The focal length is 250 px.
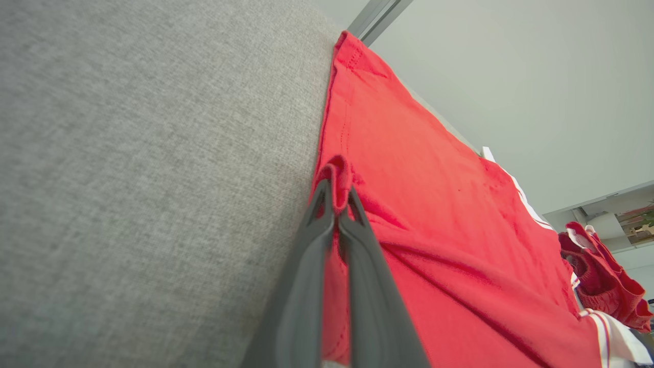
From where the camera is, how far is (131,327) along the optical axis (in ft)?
0.198

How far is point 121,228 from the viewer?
6.7 cm

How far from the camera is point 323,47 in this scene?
180mm

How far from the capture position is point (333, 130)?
137 mm

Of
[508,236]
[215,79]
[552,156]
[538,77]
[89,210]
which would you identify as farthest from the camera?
[552,156]

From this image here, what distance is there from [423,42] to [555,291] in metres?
0.481

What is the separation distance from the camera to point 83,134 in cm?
7.0

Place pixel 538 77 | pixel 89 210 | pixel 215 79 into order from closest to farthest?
pixel 89 210
pixel 215 79
pixel 538 77

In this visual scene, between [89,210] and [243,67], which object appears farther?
[243,67]

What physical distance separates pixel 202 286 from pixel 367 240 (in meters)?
0.051

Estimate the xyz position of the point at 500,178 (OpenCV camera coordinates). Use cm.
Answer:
(20.3, 0.1, 28.8)

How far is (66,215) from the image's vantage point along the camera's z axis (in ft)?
0.199

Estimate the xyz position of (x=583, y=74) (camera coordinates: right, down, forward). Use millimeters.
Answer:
(555, -222, 509)

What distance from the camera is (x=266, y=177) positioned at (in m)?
0.101

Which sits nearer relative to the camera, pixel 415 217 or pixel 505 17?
pixel 415 217

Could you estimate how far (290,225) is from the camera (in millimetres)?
99

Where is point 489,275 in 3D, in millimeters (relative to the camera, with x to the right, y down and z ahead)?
(111, 67, 167)

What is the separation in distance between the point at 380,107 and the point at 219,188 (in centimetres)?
14.4

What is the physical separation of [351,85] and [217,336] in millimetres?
155

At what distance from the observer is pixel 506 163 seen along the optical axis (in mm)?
731

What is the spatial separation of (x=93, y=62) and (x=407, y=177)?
167mm

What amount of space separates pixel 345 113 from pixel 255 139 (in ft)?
0.215

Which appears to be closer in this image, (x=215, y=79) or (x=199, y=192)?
(x=199, y=192)
